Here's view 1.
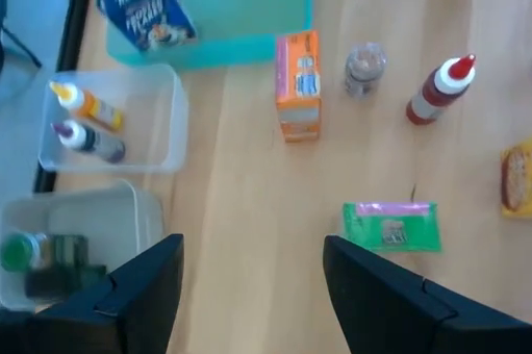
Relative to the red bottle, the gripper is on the left.
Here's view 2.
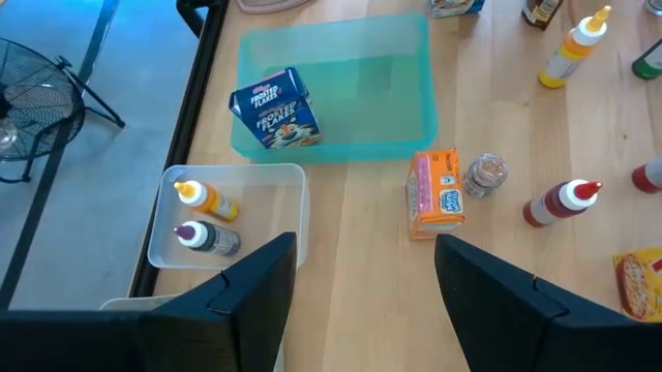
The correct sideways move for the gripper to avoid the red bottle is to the left.
